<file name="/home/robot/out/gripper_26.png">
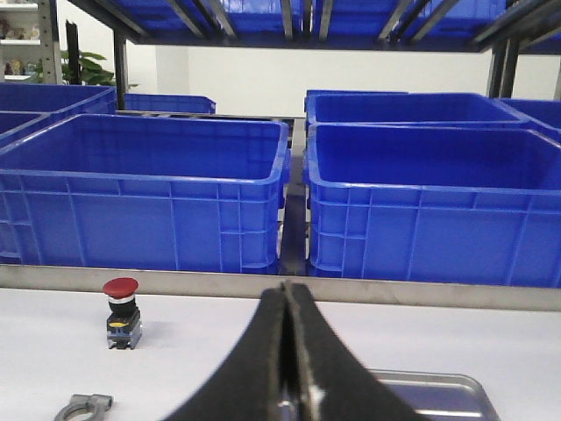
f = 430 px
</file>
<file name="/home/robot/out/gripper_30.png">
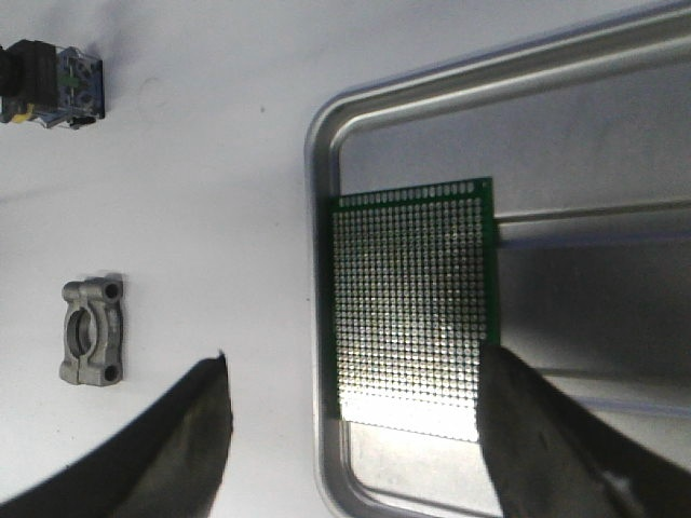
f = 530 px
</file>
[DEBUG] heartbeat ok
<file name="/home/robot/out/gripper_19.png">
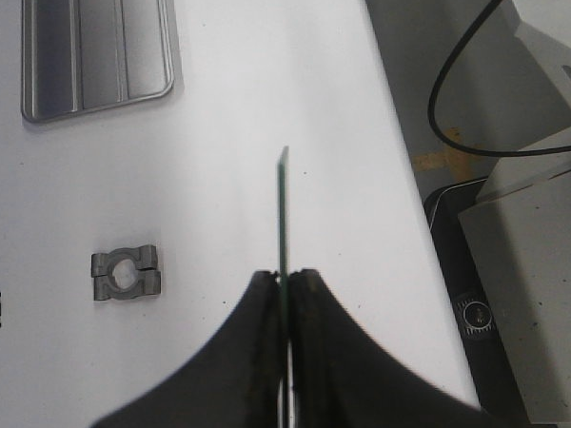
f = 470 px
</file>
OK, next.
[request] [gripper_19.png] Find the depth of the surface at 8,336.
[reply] Approx. 383 mm
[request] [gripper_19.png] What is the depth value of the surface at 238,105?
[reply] Approx. 405 mm
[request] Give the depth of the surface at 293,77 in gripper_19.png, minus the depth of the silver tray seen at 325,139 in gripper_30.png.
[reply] 212 mm
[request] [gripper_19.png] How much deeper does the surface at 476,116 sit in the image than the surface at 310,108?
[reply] Approx. 728 mm
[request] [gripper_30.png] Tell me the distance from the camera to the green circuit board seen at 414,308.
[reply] Approx. 173 mm
